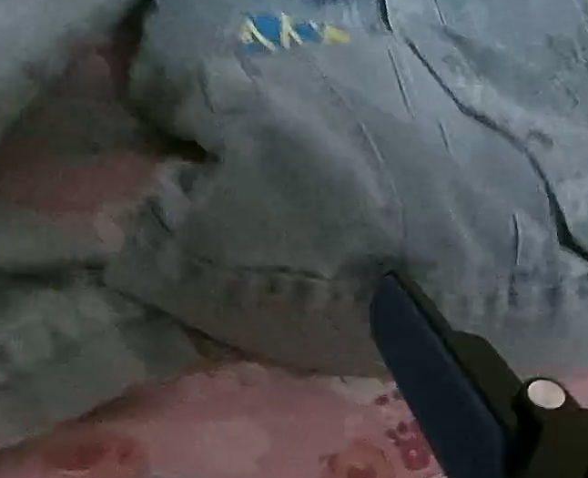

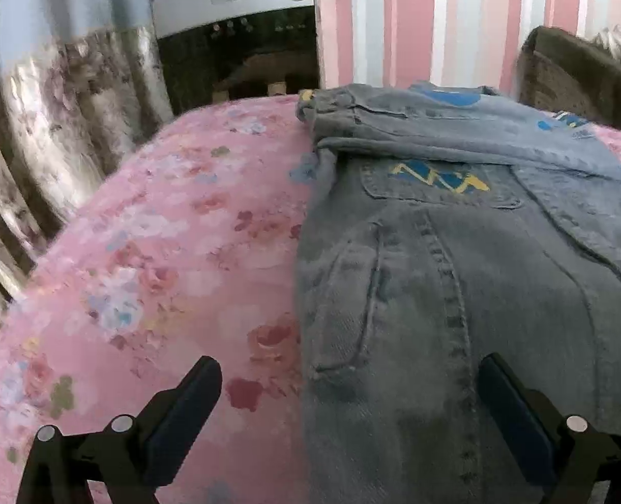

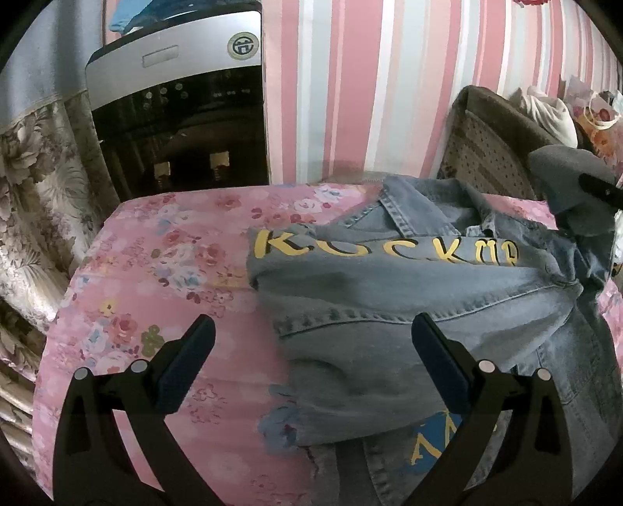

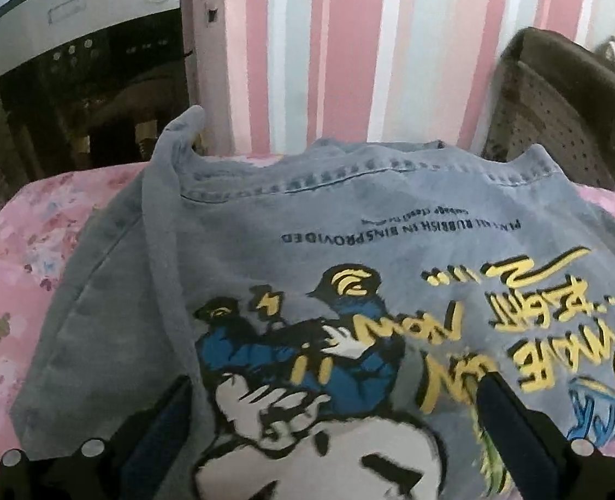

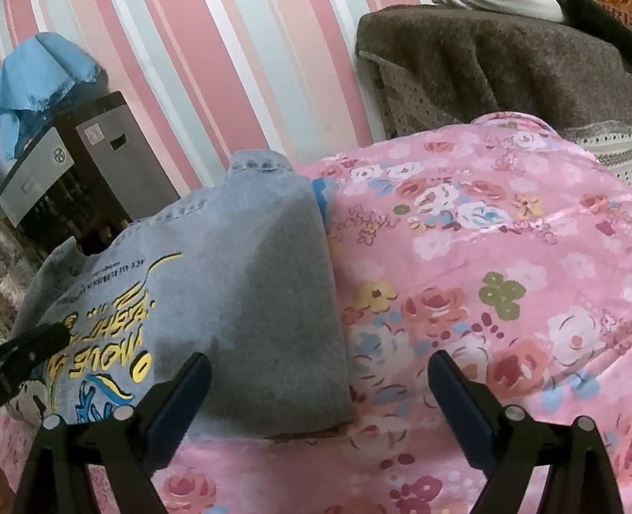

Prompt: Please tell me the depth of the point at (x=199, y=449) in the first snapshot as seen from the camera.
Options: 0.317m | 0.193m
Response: 0.193m

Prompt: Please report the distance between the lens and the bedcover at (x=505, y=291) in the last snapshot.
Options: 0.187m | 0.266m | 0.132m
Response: 0.132m

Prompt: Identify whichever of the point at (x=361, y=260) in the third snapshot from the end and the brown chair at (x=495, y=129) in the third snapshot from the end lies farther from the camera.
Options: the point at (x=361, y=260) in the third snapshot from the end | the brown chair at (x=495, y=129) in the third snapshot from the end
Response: the brown chair at (x=495, y=129) in the third snapshot from the end

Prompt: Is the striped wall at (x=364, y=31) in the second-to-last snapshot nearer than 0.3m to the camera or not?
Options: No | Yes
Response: No

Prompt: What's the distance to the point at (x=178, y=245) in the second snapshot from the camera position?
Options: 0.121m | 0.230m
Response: 0.230m

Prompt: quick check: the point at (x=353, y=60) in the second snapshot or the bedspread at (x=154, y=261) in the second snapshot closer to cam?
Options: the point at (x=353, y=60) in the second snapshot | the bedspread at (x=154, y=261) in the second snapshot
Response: the bedspread at (x=154, y=261) in the second snapshot

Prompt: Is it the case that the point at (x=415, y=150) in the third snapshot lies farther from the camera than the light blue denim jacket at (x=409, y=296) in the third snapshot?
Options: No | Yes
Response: Yes

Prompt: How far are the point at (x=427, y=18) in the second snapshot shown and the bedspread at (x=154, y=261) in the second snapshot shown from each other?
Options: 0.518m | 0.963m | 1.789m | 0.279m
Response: 0.963m

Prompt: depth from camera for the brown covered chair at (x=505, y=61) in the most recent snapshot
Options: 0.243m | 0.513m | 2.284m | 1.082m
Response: 0.243m

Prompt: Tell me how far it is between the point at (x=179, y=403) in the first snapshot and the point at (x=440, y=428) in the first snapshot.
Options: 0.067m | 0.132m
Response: 0.132m

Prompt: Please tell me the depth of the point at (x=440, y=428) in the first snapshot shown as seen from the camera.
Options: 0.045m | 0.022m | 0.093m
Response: 0.093m

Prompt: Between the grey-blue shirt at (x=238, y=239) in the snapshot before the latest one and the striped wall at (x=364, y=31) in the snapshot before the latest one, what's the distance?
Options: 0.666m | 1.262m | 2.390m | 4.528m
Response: 0.666m

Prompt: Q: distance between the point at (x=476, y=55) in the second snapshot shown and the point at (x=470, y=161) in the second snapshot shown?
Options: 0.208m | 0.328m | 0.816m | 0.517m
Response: 0.816m

